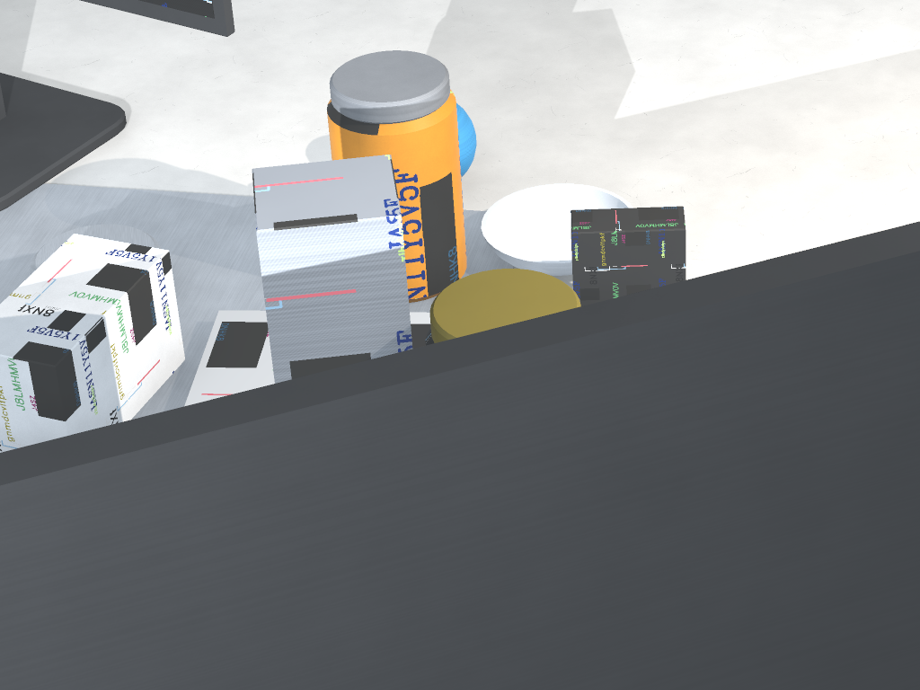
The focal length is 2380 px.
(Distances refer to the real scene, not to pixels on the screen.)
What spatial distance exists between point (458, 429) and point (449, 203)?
0.608 m

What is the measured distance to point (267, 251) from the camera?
3.989ft

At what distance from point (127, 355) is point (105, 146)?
0.357 metres

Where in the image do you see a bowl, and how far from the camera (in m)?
[542, 225], 1.588 m

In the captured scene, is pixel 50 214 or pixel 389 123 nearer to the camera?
pixel 389 123

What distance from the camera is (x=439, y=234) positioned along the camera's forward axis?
1503 mm

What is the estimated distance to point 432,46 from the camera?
1840mm

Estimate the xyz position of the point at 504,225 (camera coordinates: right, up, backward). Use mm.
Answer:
(30, 79, -1577)

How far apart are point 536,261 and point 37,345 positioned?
0.333 metres

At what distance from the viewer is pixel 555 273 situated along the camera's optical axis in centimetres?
152.2

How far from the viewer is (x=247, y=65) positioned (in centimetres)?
183.2

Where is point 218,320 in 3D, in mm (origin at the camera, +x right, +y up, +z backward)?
(-152, 16, -1500)

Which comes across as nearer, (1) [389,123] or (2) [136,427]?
(2) [136,427]

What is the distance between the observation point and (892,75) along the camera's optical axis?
5.754ft

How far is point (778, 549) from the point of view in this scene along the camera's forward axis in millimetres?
995

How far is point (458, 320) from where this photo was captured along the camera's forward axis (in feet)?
4.048

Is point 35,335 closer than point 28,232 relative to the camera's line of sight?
Yes

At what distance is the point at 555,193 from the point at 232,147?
0.265m
